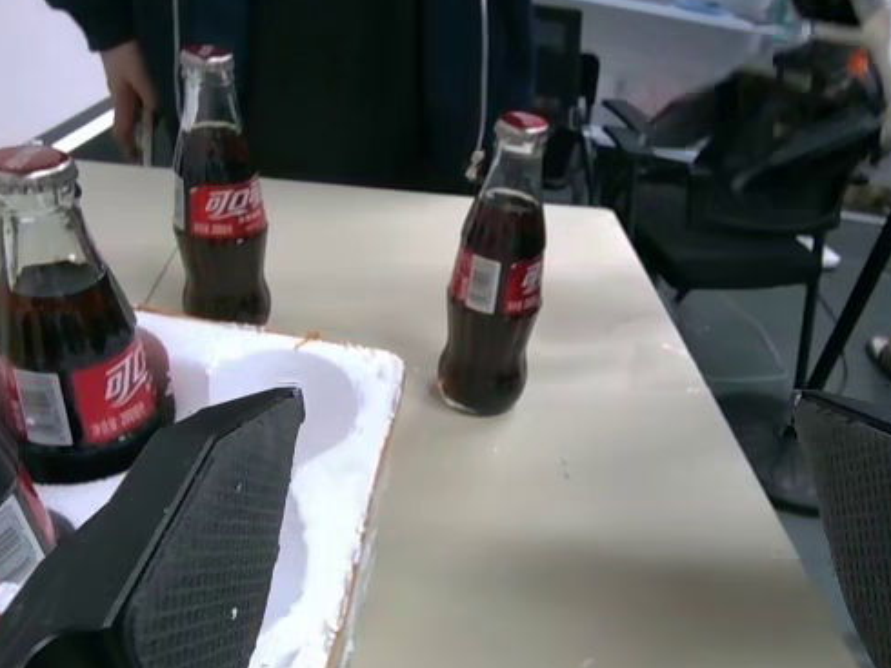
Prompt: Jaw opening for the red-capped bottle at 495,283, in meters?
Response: Roughly 0.047 meters.

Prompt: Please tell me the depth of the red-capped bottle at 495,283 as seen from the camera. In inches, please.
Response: About 15.7 inches.

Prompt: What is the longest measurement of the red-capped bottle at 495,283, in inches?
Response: It comes to about 6.9 inches.

